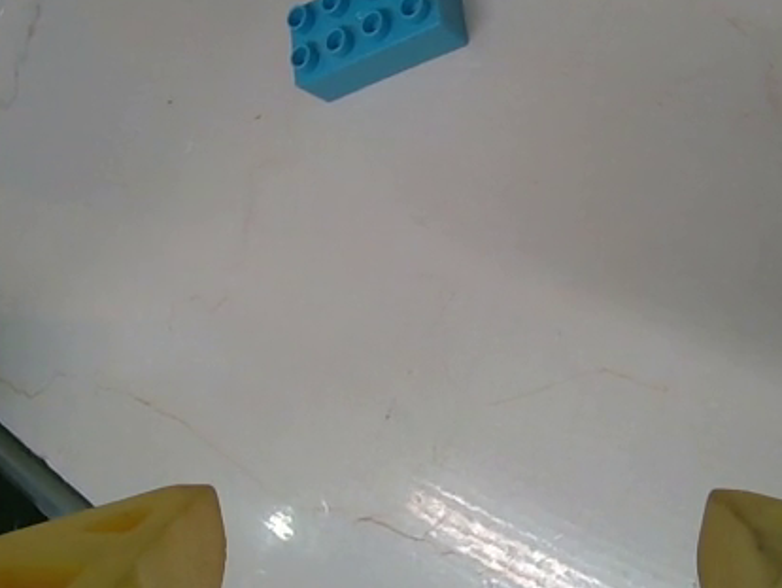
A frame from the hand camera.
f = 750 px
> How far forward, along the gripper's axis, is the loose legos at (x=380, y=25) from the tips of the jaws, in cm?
19.0
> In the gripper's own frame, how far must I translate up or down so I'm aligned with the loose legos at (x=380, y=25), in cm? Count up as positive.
3.0
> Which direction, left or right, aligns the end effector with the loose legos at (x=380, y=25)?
left
